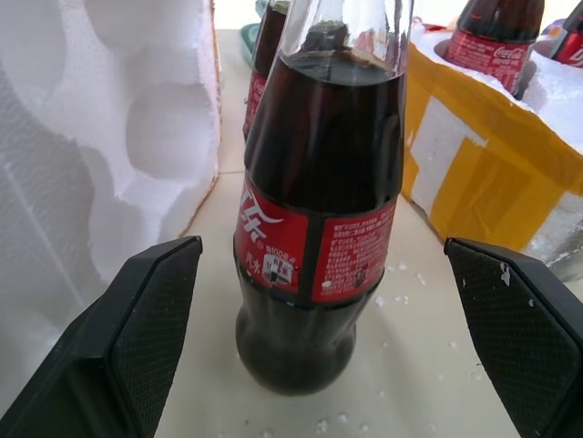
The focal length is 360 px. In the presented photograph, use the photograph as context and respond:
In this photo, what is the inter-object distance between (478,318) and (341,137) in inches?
2.22

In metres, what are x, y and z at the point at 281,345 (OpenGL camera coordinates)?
(-0.004, -0.052, -0.150)

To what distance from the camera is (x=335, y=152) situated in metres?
0.095

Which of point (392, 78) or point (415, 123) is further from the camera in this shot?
point (415, 123)

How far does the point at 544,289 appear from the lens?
67 mm

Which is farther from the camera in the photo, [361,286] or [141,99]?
[141,99]

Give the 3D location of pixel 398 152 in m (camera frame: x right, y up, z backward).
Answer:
(0.031, 0.020, -0.104)

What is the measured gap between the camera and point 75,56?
0.433 ft

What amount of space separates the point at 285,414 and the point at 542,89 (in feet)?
0.802

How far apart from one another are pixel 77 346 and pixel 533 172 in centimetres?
19.5

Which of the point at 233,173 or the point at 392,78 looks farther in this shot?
the point at 233,173

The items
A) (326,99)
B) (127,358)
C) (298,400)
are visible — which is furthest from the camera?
(298,400)

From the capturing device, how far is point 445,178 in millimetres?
226

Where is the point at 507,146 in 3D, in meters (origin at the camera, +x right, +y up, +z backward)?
(0.110, 0.038, -0.181)

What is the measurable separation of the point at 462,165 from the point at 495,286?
151 mm

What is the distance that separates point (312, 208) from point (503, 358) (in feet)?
0.186

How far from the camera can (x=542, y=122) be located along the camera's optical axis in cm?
16.2

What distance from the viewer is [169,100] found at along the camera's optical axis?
0.211 metres

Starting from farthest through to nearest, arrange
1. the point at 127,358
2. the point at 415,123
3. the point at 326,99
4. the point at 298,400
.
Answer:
the point at 415,123
the point at 298,400
the point at 326,99
the point at 127,358

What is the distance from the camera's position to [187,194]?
246 mm

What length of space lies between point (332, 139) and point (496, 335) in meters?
0.060

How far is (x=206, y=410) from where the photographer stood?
16.0 centimetres

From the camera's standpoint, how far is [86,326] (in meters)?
0.060
